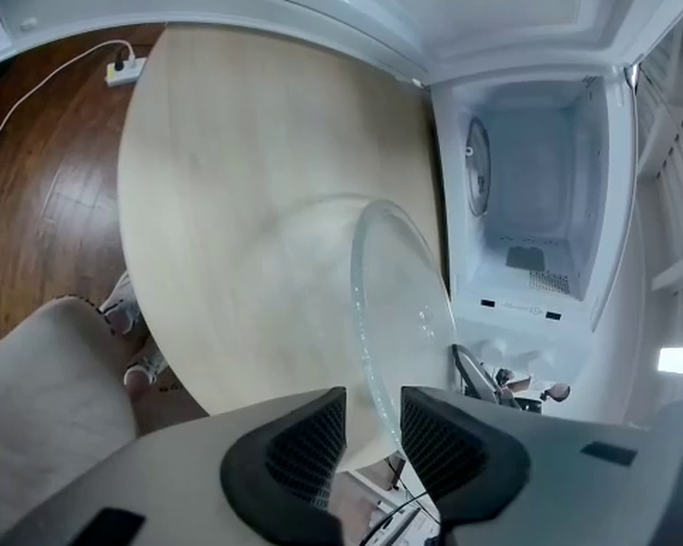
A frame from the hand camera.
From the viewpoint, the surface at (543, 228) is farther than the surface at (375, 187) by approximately 16 cm.
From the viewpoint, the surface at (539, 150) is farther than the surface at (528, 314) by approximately 5 cm.
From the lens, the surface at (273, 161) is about 13 cm away.
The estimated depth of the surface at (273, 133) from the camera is 12 cm.
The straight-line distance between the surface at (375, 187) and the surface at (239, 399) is 20 cm.
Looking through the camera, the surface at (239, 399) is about 12 cm away.
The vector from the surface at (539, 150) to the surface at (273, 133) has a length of 50 cm.
